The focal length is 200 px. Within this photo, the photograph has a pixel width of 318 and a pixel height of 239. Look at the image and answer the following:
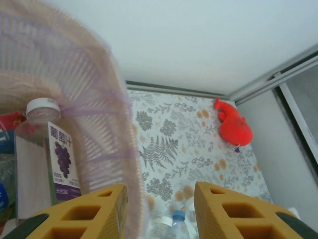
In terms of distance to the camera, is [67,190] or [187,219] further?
[187,219]

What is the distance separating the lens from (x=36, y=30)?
0.593 feet

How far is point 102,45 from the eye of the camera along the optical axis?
18.7cm

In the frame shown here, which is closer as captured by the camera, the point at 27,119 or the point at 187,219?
the point at 27,119

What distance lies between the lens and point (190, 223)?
53.7 centimetres

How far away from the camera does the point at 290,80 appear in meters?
0.87

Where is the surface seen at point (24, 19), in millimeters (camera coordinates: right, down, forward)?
(-118, -89, 173)

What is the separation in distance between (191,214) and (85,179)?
0.42 metres

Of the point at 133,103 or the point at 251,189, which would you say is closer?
the point at 133,103

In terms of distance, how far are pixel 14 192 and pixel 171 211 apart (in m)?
0.40

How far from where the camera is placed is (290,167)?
880 mm

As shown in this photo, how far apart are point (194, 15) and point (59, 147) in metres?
0.40

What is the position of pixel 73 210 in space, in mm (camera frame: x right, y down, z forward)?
(-30, 33, 70)

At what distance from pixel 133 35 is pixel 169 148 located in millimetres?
330

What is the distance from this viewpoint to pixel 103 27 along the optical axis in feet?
1.37

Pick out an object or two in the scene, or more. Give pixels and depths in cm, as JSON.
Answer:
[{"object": "purple grape label", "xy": [63, 160], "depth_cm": 22.7}]

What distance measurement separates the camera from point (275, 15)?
0.52m

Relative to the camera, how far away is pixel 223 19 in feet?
1.59
